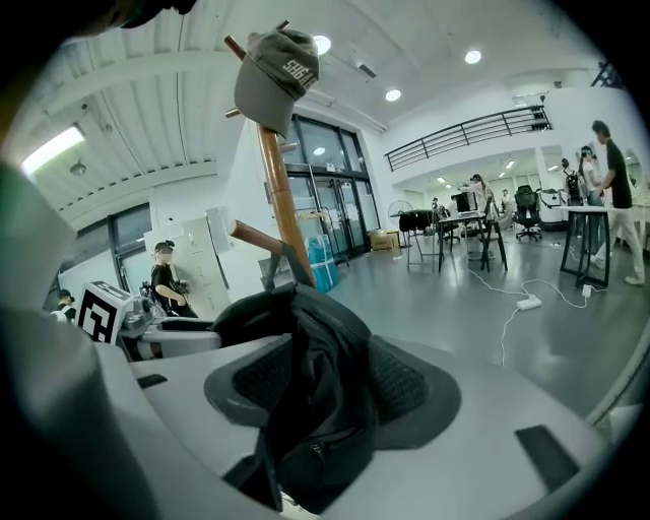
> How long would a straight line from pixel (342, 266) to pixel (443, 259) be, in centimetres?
I get 219.1 centimetres.
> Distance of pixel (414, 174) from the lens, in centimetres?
The camera is 457.3 centimetres from pixel (414, 174).
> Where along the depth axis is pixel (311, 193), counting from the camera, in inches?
140.7 inches or so.
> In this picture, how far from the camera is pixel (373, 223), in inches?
About 198.4 inches from the camera.
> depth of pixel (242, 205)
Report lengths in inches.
Looks like 92.7 inches.
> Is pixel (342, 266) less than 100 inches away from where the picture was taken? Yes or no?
No.
